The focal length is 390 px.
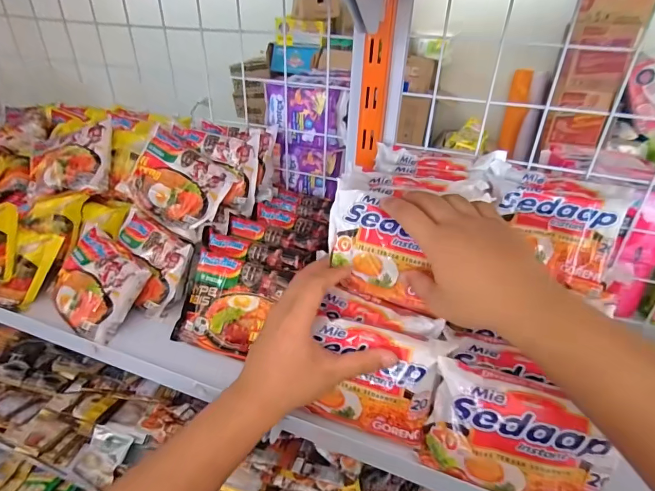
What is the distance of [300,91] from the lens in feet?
1.739

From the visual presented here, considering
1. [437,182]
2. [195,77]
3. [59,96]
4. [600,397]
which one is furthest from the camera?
[59,96]

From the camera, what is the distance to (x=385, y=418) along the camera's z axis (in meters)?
0.342

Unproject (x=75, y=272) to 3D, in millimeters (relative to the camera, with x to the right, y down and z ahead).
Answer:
(-300, 32, 469)

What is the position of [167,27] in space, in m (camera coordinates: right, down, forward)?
(-0.225, -0.307, 0.555)

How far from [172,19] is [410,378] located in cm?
55.7

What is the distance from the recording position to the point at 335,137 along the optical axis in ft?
1.822

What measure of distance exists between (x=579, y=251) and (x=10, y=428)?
0.978m

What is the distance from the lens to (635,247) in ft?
1.545

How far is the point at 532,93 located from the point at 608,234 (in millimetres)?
1934

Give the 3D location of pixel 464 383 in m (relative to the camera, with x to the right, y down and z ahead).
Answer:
(0.105, 0.107, 0.304)

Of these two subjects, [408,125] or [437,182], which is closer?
[437,182]

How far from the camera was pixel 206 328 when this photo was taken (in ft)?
1.425

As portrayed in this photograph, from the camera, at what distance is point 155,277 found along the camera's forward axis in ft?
1.573

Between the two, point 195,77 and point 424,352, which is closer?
point 424,352

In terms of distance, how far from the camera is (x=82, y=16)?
602mm

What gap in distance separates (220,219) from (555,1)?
6.689 feet

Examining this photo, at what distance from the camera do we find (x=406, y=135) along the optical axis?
201.6cm

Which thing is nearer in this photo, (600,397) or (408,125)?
(600,397)

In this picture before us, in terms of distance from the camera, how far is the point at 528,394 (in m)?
0.294

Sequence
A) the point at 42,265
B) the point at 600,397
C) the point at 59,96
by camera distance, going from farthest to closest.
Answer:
the point at 59,96
the point at 42,265
the point at 600,397

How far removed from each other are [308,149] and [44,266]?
0.377m

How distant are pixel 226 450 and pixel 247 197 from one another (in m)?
0.334
